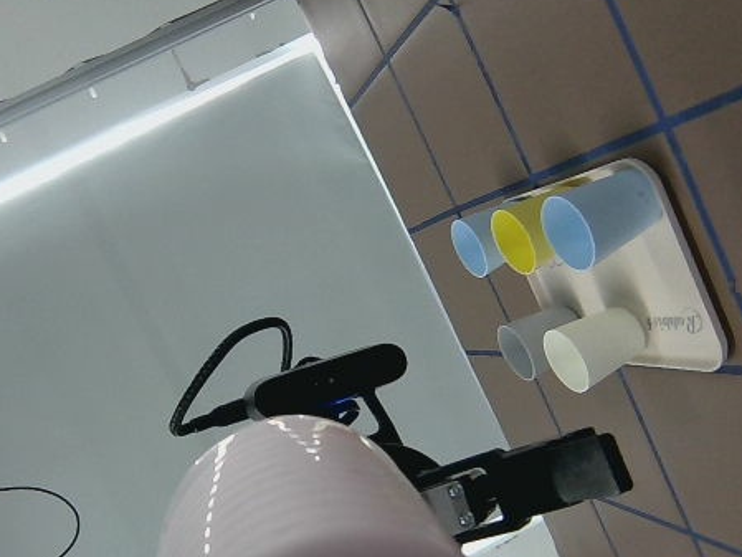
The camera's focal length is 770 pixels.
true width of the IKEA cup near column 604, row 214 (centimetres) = 6.6
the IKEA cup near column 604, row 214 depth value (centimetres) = 68.2
